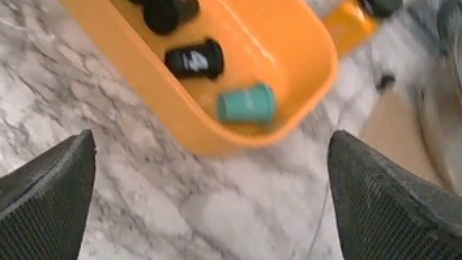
Report the depth value at the orange storage basket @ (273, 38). I need it in cm. Roughly is fine. -> 47cm
How far sideways must you move the gripper to be aligned with the orange storage basket? I need it in cm. Roughly is fine. -> right 5cm
